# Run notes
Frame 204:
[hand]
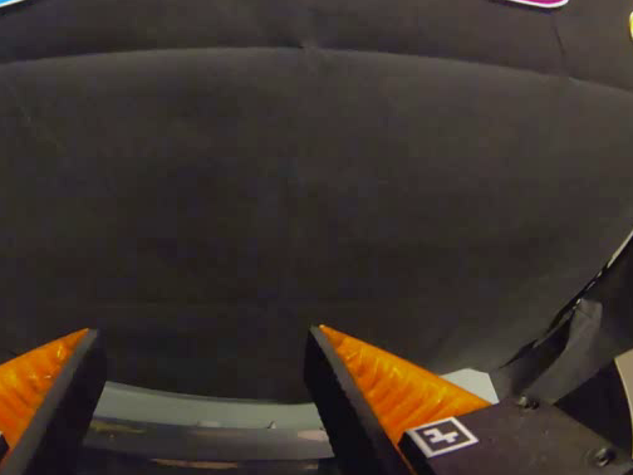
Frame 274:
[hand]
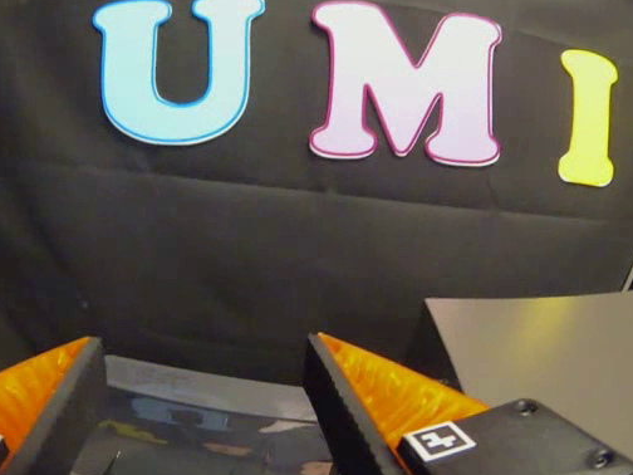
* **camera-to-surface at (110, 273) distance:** 71.5 cm.
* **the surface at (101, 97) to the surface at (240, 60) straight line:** 26.4 cm.
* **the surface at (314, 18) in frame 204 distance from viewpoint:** 29.9 cm.
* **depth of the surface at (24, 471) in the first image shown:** 5.9 cm.
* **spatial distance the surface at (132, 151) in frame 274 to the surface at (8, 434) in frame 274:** 67.0 cm.
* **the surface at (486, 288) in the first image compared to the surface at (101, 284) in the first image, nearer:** The surface at (101, 284) in the first image.
